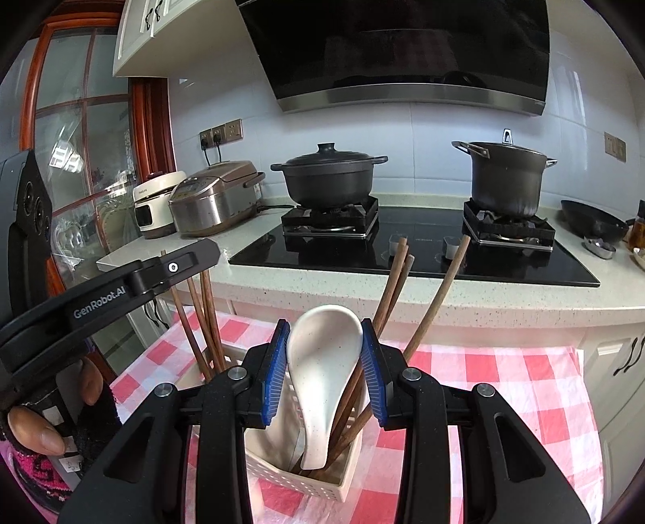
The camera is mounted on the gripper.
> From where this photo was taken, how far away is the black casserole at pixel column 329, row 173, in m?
I'd estimate 0.513 m.
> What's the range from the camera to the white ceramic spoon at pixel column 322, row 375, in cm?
Maybe 11.5 cm.
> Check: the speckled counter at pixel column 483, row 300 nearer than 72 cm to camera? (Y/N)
Y
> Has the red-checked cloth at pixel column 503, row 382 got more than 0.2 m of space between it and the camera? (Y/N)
Y
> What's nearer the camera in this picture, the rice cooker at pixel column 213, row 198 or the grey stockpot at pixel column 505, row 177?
The grey stockpot is in front.
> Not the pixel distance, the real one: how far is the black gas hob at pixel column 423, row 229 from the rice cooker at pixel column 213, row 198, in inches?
The distance is about 23.5 in.
